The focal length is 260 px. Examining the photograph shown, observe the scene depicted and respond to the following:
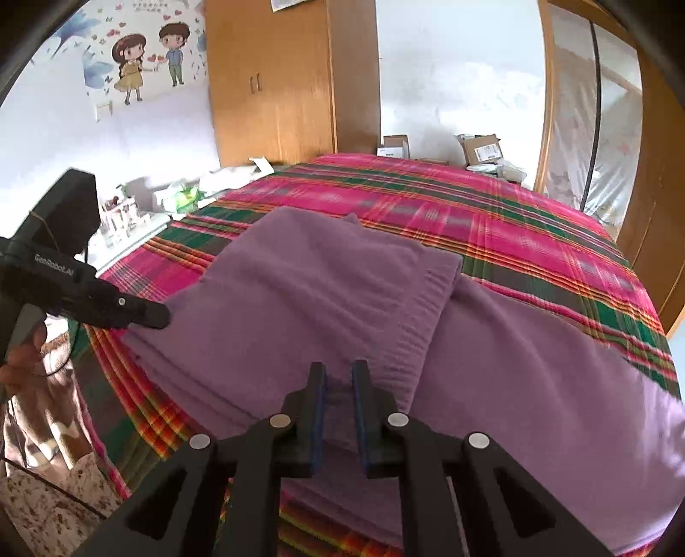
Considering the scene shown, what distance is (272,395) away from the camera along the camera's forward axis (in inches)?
4.82

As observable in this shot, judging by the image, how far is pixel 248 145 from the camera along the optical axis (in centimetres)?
117.2

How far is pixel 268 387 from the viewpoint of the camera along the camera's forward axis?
0.412 feet

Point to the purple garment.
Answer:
(308, 300)

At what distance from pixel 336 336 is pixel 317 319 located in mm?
17

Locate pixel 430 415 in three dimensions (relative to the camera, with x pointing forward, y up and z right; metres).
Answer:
(0.116, -0.057, 0.044)

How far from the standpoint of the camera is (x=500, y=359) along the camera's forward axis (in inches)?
5.09

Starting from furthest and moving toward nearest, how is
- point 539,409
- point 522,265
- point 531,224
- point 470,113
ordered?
point 470,113 → point 531,224 → point 522,265 → point 539,409

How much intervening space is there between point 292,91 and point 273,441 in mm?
1283

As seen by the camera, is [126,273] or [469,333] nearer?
[469,333]

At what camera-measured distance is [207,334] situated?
15.3 cm

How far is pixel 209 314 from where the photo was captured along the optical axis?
0.540 ft

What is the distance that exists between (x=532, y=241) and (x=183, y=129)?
63.87 inches

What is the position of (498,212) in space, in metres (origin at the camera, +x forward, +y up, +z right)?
(0.344, 0.139, 0.249)

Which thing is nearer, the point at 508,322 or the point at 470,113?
the point at 508,322

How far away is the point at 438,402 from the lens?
120 mm

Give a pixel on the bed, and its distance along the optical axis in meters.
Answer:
(492, 214), 0.337 meters

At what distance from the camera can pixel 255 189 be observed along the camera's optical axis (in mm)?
453

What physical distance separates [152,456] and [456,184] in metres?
0.576

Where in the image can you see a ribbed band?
(424,317)
